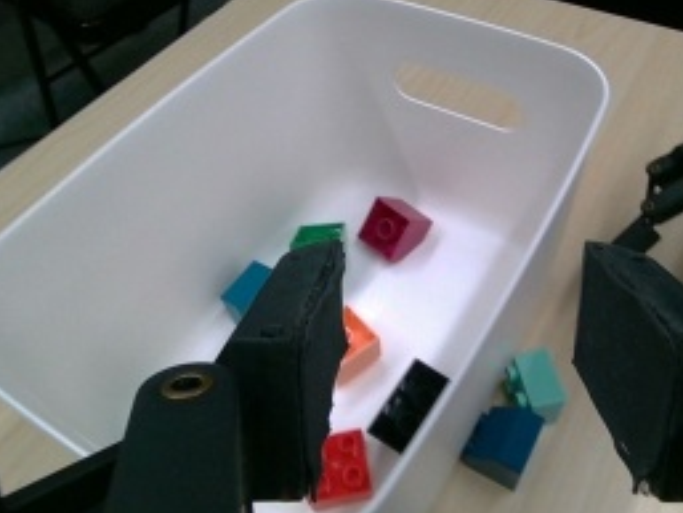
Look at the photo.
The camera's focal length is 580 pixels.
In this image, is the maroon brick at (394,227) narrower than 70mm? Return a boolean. True
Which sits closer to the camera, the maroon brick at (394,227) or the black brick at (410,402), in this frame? black brick
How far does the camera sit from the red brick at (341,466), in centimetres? 29.2
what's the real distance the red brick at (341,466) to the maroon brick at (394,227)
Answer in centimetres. 15.2
